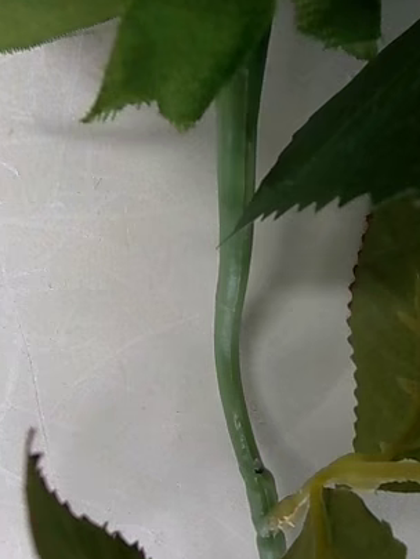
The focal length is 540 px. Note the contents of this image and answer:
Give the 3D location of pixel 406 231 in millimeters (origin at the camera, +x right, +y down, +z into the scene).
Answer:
(34, -8, 94)

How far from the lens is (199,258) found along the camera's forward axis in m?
0.10

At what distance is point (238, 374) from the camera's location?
0.340 ft

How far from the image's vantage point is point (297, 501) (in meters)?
0.08

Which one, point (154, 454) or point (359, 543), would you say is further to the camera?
point (154, 454)

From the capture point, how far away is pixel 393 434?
81 mm

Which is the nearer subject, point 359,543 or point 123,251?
point 359,543

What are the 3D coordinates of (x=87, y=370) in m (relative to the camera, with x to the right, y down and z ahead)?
(-0.024, 0.018, 0.107)

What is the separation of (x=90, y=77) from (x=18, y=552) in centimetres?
10.1

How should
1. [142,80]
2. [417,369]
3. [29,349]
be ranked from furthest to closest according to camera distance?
[29,349] → [417,369] → [142,80]

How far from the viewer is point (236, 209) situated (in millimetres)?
96

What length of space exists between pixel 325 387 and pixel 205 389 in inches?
0.93

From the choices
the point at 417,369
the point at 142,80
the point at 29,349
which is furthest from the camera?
the point at 29,349

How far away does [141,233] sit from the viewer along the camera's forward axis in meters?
0.10

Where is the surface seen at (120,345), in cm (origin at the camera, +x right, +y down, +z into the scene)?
(-1.7, 1.3, 10.5)

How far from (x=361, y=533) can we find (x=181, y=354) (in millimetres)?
53

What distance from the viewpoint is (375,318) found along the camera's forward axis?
0.10 meters

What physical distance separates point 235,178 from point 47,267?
0.04 meters

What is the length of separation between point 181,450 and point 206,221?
47 mm

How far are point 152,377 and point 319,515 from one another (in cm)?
4.9

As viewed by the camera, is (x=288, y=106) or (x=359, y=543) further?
(x=288, y=106)

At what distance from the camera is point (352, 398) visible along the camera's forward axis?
0.10 m

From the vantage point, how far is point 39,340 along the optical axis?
10.6cm
